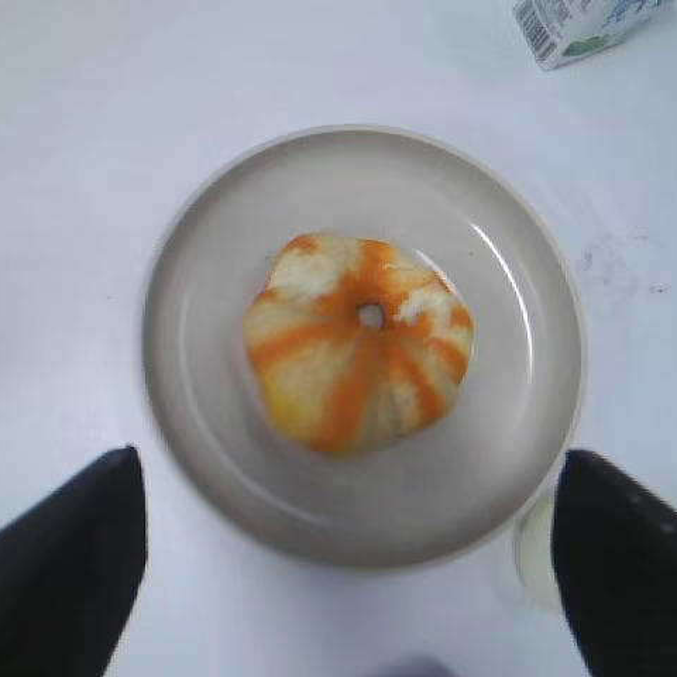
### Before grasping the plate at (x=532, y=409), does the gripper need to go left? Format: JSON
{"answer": false}

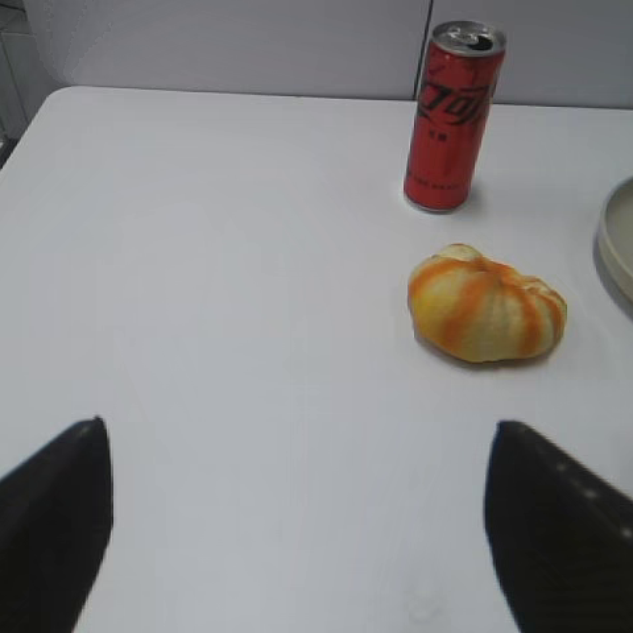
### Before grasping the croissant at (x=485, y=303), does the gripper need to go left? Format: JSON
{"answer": false}

